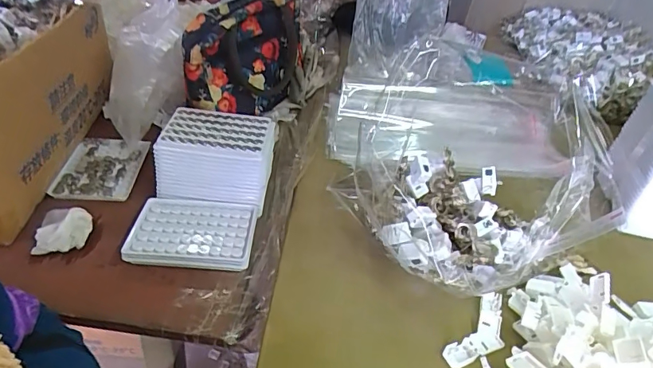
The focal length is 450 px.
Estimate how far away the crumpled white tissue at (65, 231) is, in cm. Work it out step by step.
Edge pixels: (36, 230), (92, 230)
Actual size ≈ 6.2 cm
Apparent size = 92 - 36 = 56 px
Distance from the camera = focal length * actual size / apparent size = 450 * 6.2 / 56 = 49.8 cm
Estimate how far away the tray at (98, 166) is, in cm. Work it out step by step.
Edge pixels: (46, 193), (150, 143)
Actual size ≈ 15.1 cm
Apparent size = sqrt((150 - 46)^2 + (193 - 143)^2) = 115 px
Distance from the camera = focal length * actual size / apparent size = 450 * 15.1 / 115 = 59.1 cm
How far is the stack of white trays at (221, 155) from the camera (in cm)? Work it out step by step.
Edge pixels: (153, 145), (271, 169)
Actual size ≈ 15.2 cm
Apparent size = sqrt((271 - 153)^2 + (169 - 145)^2) = 120 px
Distance from the camera = focal length * actual size / apparent size = 450 * 15.2 / 120 = 57.0 cm
